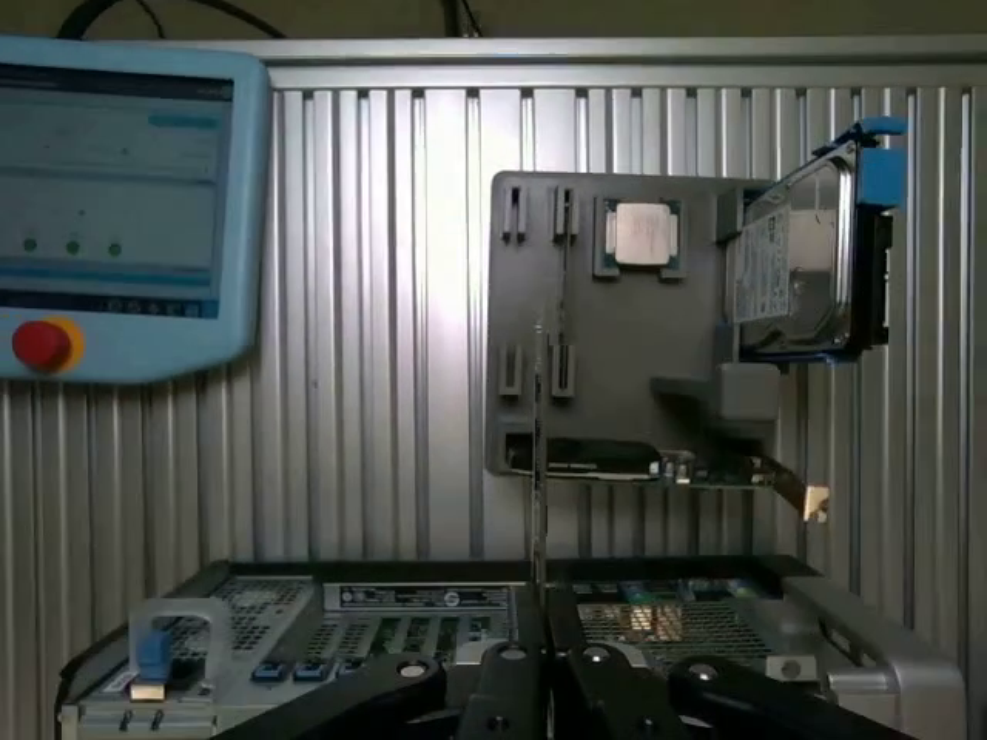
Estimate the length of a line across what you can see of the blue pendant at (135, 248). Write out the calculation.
Real size ≈ 22.9 cm
Opposite edges: (135, 43), (135, 383)
Size in the image = 383 - 43 = 340 px
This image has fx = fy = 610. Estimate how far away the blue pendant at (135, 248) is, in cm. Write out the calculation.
Distance from the camera = focal length × real size / size in the image = 610 × 22.9 / 340 = 41.1 cm
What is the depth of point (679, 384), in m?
0.371
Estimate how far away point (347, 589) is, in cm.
42.6
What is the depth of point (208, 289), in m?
0.406
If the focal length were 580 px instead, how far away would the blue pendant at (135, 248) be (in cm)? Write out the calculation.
Distance from the camera = focal length × real size / size in the image = 580 × 22.9 / 340 = 39.1 cm
